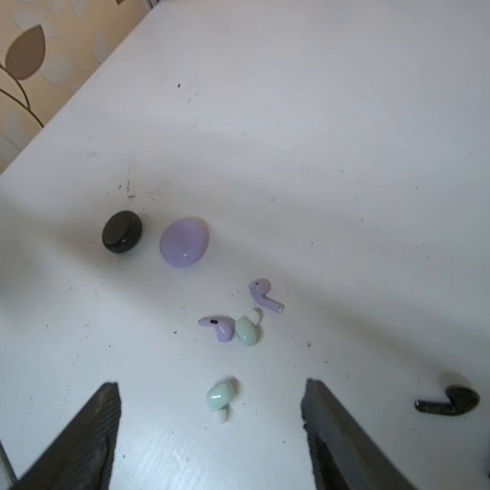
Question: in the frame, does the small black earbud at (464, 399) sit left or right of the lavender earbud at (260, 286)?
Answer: Right

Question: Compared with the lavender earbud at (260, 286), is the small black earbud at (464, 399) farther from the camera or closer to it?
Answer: Closer

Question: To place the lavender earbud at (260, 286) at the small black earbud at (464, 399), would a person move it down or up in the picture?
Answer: Down

